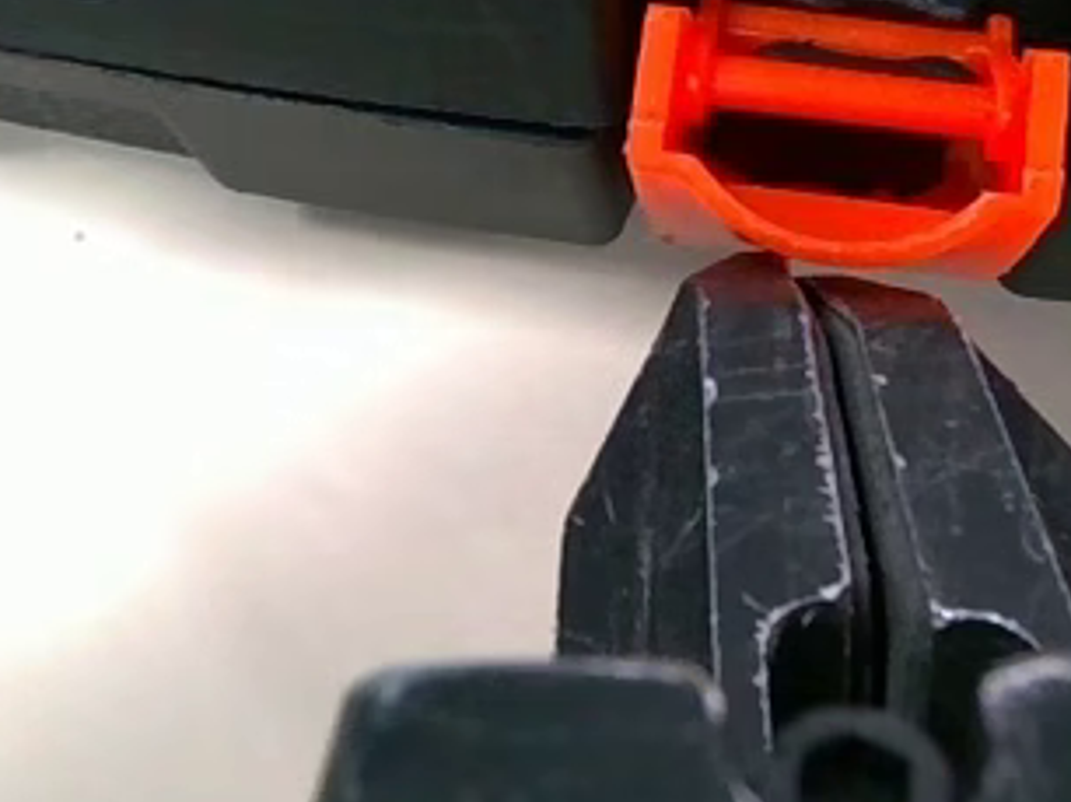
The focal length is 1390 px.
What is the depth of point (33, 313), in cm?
12.8
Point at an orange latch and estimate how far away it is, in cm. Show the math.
Location: (852, 141)
Edges: (635, 107), (1062, 158)
Size in pixels = √((1062 − 635)² + (158 − 107)²) = 430 px
Real size ≈ 2.4 cm
Distance = focal length × real size / size in pixels = 1390 × 2.4 / 430 = 7.8 cm
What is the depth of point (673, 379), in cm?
7.6
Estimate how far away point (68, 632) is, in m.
0.115
